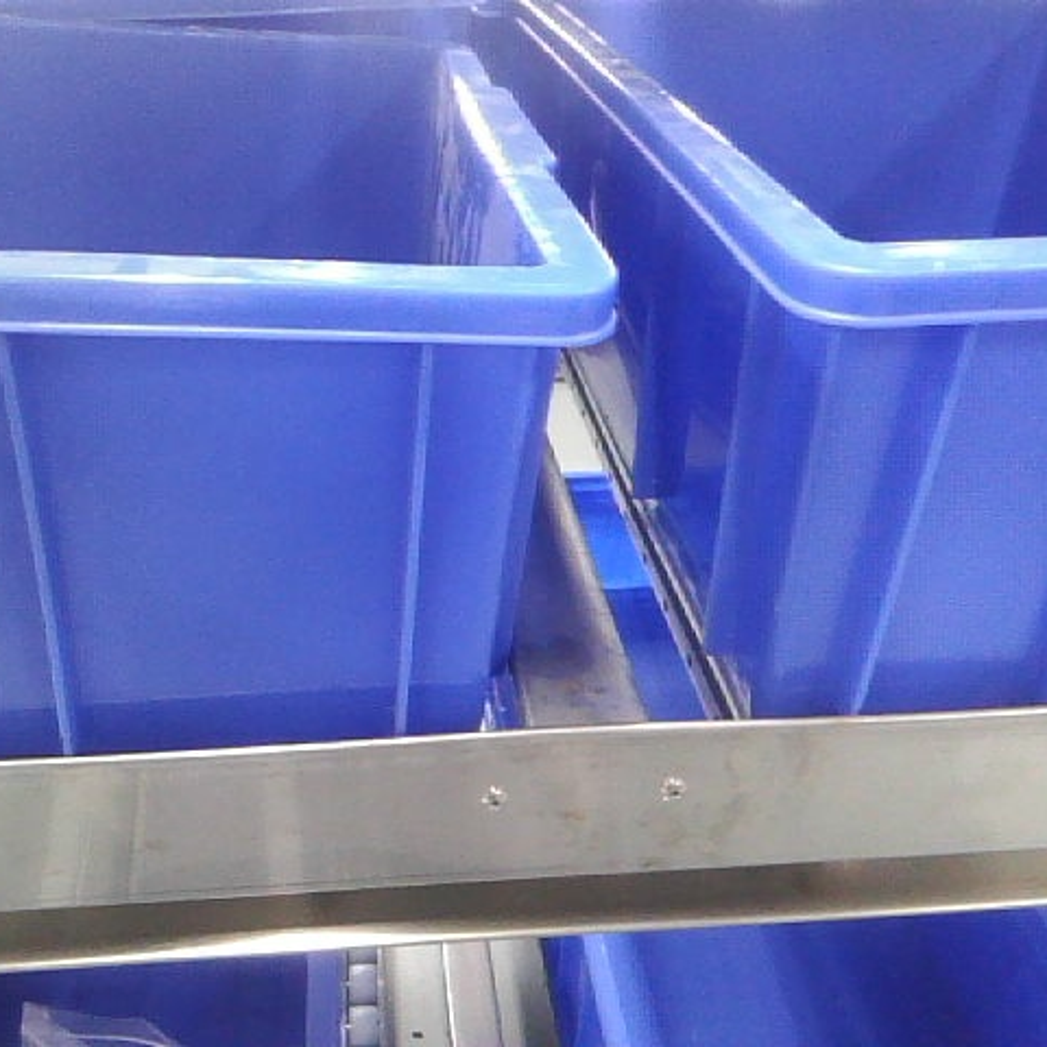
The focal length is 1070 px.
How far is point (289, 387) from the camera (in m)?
0.275
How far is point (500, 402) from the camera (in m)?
0.282
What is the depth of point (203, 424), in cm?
27.9
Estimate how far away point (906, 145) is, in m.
0.711
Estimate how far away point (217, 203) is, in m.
0.569
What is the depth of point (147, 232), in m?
0.573
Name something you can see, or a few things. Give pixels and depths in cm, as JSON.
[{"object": "stainless steel shelf rail", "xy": [40, 862], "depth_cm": 34.4}]
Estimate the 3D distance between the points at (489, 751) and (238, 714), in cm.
7.9
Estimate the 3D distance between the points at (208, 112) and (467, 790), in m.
0.379
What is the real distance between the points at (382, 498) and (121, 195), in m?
0.347
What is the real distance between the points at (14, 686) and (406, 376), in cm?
15.3
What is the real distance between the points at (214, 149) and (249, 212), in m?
0.036
